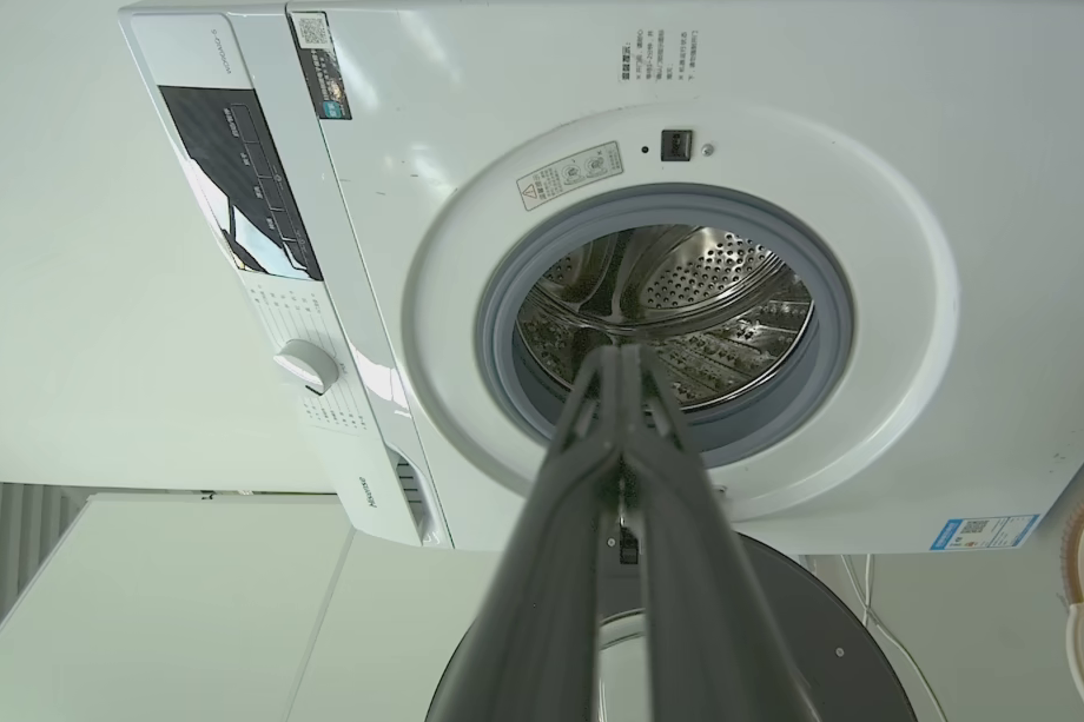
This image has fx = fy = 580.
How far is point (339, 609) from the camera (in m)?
1.18
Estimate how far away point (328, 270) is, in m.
0.47
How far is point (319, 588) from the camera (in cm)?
122.0
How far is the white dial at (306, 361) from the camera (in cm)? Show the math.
Physical size ≈ 5.3 cm
Opposite edges: (285, 344), (332, 383)
Size in the image = √((332 - 285)² + (383 - 344)²) = 61 px
Distance = focal length · physical size / size in the image = 580 · 5.3 / 61 = 50.4 cm
